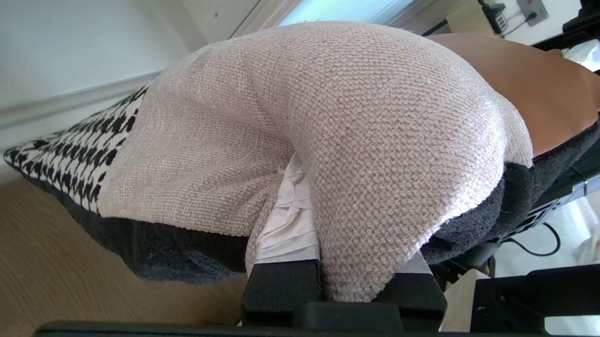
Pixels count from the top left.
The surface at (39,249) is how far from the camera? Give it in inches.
22.8 in

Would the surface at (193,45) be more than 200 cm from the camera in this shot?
no

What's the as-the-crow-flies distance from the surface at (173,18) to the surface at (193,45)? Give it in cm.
11.1 cm

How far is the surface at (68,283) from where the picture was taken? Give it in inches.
23.1 in

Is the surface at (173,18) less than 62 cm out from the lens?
no

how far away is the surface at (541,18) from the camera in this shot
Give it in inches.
63.5 in

